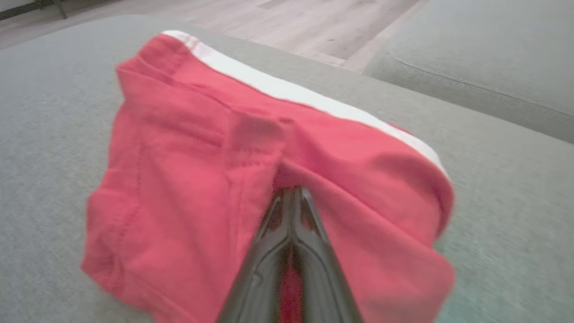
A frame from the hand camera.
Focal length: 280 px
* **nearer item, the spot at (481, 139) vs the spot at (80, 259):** the spot at (80, 259)
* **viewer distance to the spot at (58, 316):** 0.123 metres
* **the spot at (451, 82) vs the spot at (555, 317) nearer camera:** the spot at (555, 317)
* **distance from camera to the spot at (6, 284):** 0.134 metres
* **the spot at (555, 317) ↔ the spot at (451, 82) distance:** 0.337 metres
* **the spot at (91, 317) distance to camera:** 0.122 metres
